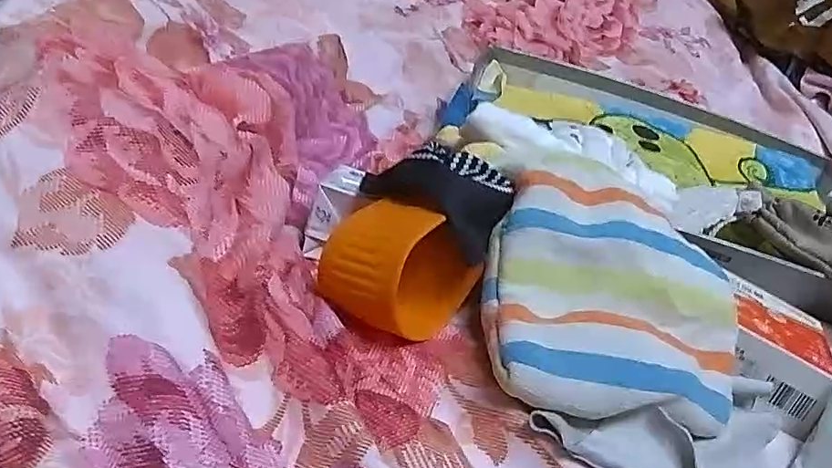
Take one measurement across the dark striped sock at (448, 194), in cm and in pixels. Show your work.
True span ~ 4.9 cm
Endpoints: (397, 162), (496, 224)
Span in the image = sqrt((496 - 397)**2 + (224 - 162)**2) = 117 px
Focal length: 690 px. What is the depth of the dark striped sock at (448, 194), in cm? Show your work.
Distance from the camera = focal length * true span / span in the image = 690 * 4.9 / 117 = 28.9 cm
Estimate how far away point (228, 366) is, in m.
0.228
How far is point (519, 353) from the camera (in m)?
0.246
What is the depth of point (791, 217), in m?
0.446
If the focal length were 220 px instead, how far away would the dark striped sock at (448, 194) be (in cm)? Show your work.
Distance from the camera = focal length * true span / span in the image = 220 * 4.9 / 117 = 9.2 cm
